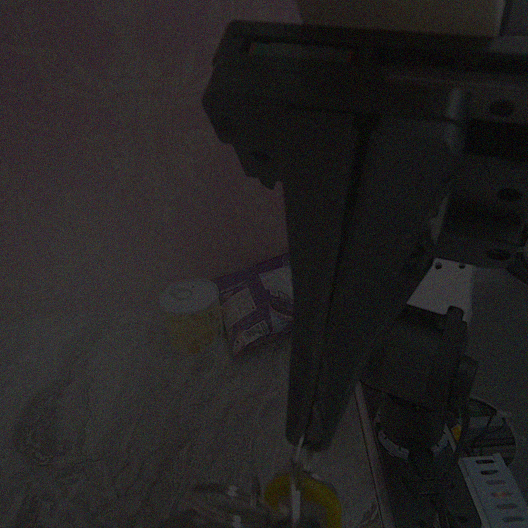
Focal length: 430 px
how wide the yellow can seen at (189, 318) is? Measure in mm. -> roughly 70mm
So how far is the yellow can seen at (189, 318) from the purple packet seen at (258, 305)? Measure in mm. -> roughly 93mm
